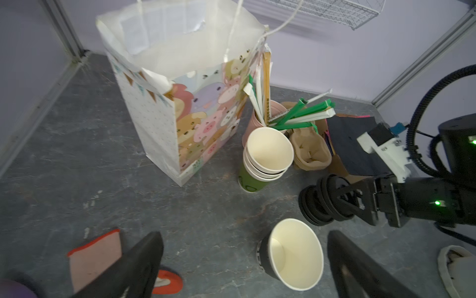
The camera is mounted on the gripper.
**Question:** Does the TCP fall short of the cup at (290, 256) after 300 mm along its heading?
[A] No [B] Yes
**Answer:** A

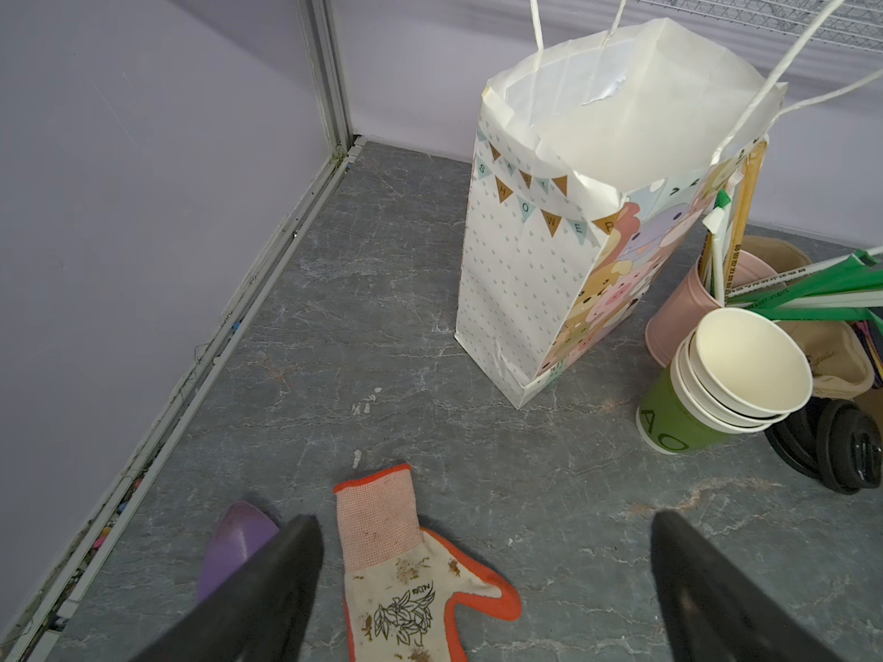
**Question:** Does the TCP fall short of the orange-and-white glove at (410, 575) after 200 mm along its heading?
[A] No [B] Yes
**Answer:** A

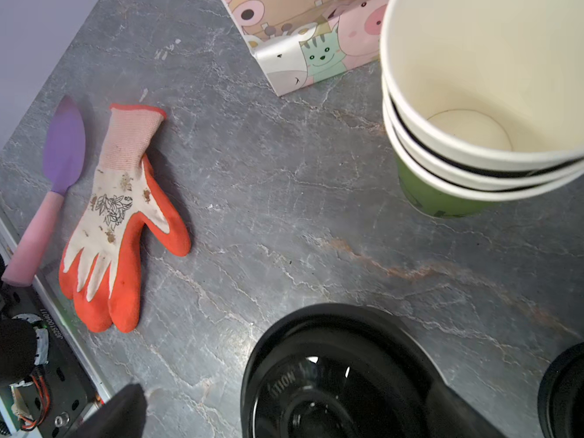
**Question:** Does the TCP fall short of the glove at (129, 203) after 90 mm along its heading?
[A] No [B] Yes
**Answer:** B

